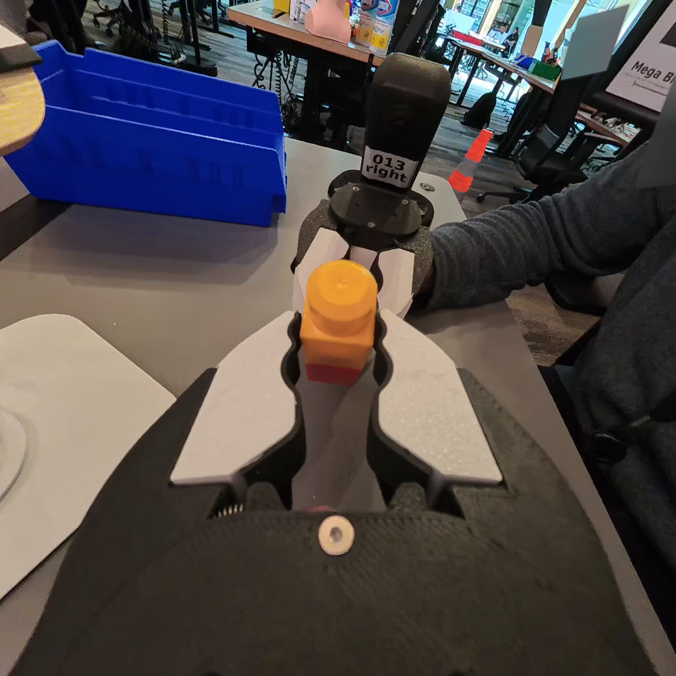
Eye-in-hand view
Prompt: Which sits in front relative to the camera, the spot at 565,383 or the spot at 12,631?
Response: The spot at 12,631.

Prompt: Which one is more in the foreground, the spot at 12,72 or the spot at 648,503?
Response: The spot at 12,72.

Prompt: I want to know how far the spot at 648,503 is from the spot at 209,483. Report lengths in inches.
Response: Roughly 15.1 in.

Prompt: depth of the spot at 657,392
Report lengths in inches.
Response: Roughly 10.2 in.

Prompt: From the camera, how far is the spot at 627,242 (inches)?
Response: Roughly 13.0 in.

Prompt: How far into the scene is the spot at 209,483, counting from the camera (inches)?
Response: Roughly 2.4 in.

